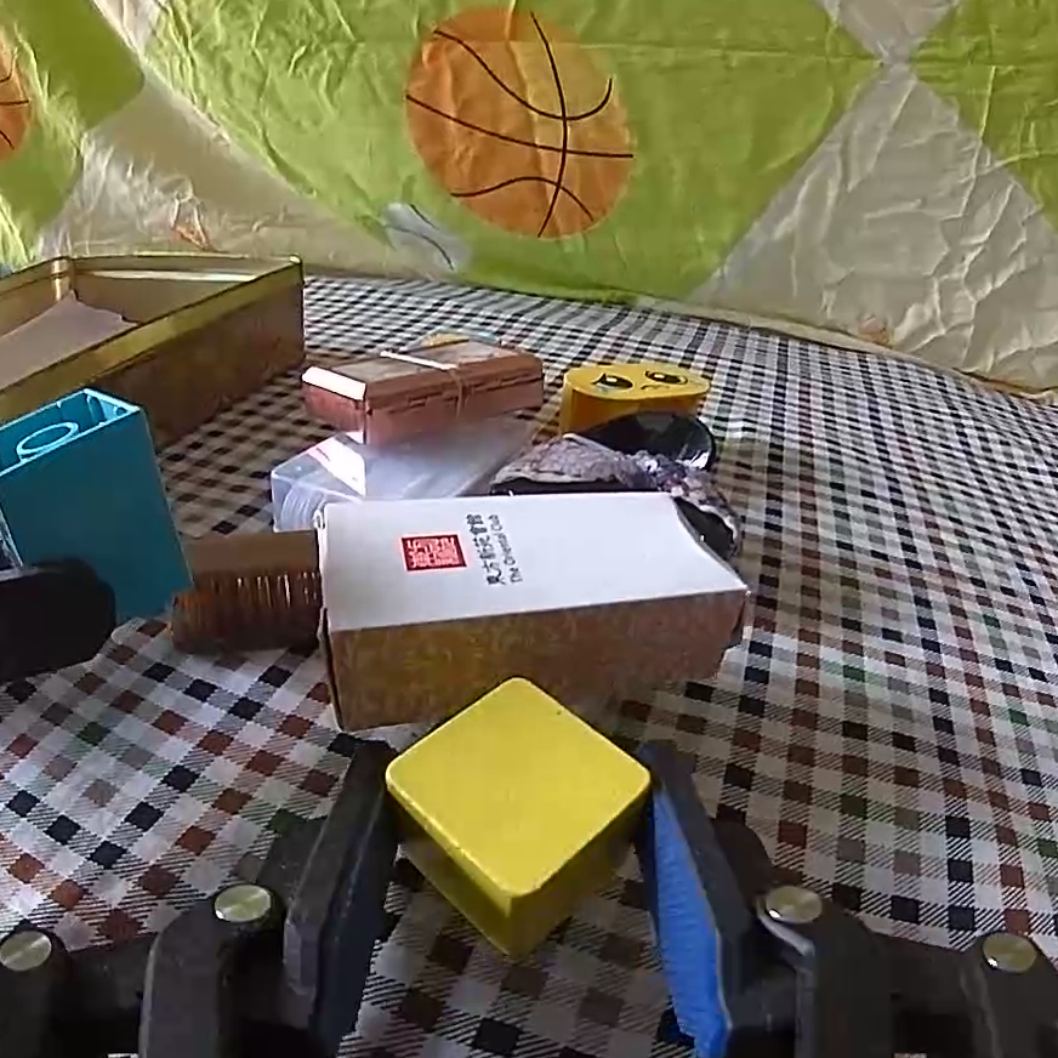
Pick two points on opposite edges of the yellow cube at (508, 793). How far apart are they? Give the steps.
Real size ≈ 3.2 cm
Edges: (444, 723), (596, 887)
Size in pixels = √((596 − 444)² + (887 − 723)²) = 224 px
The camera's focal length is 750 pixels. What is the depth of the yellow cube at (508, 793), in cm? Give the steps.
Depth = focal length × real size / size in pixels = 750 × 3.2 / 224 = 10.7 cm
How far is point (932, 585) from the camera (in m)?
0.23
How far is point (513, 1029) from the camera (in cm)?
10.5
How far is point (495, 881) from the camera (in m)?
0.09
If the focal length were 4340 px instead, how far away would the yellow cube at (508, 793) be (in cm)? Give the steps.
Depth = focal length × real size / size in pixels = 4340 × 3.2 / 224 = 62.0 cm
